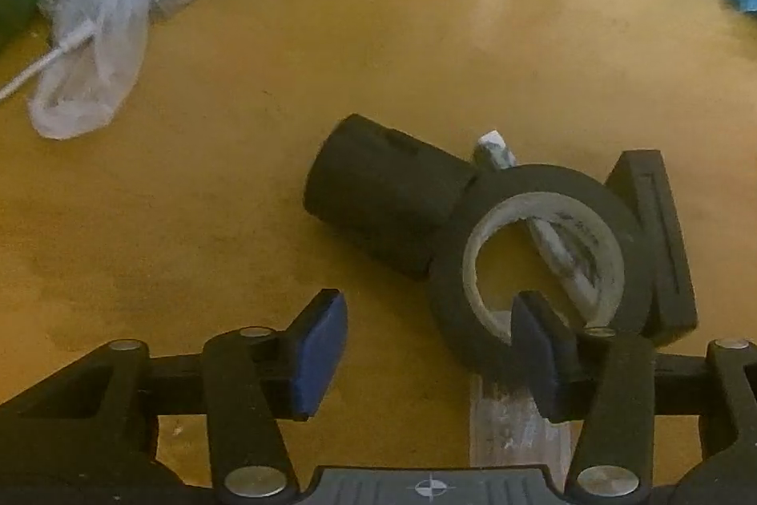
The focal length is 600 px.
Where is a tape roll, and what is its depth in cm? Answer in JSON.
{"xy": [542, 264], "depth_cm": 21.5}
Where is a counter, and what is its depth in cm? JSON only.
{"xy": [291, 147], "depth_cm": 22.4}
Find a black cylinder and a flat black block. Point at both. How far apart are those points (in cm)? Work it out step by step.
Black cylinder: at (387, 190), depth ≈ 18.0 cm
Flat black block: at (659, 252), depth ≈ 19.0 cm
Gap across the image ≈ 9.3 cm
Depth gap = 19.0 - 18.0 = 1.0 cm
Total distance = sqrt(gap across the image^2 + depth gap^2) = sqrt(9.3^2 + 1.0^2) = 9.4 cm
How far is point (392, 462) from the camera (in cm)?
17.6
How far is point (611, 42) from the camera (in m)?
0.275
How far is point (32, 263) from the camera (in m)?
0.185
